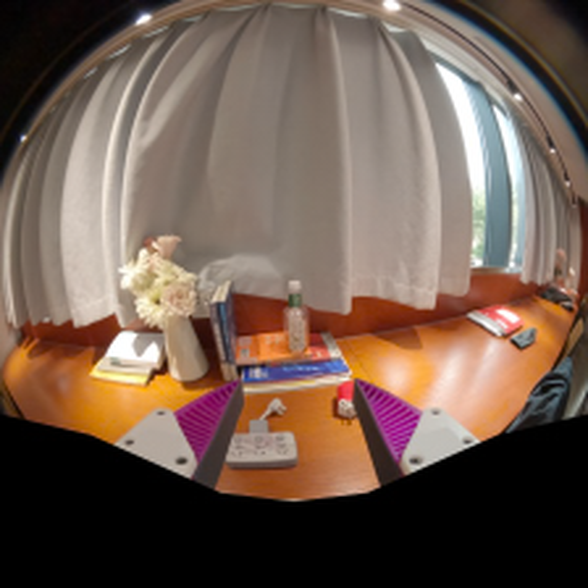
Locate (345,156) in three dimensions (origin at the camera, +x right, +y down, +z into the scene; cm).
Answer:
(12.3, -33.4, 47.8)

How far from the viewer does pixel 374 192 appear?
0.635m

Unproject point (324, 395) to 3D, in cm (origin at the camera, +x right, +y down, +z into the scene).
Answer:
(7.4, 25.5, 53.4)

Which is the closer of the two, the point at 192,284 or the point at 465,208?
the point at 192,284

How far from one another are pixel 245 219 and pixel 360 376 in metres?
0.553

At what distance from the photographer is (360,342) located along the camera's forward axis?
75.7 cm

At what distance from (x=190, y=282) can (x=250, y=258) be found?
22.3 cm

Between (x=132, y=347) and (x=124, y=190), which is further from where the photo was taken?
(x=132, y=347)

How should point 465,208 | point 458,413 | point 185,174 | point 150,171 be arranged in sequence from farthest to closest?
point 465,208
point 185,174
point 150,171
point 458,413

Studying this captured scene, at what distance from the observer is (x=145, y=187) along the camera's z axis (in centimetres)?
44.2

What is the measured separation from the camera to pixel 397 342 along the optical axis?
739mm

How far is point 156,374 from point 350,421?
1.897 ft

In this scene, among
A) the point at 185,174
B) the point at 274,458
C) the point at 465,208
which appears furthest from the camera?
the point at 465,208

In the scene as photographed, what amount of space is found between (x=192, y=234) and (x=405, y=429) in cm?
68.5

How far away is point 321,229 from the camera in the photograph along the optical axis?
57.5cm

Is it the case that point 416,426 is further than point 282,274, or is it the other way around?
point 282,274

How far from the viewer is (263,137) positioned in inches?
21.53

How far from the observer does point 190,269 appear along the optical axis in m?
0.639

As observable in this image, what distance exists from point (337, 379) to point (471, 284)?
2.617 ft

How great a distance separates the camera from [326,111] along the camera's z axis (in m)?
0.462

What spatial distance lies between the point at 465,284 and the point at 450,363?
0.978ft

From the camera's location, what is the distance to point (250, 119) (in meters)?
0.505

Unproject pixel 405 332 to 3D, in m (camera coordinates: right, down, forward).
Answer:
(0.424, 0.148, 0.797)
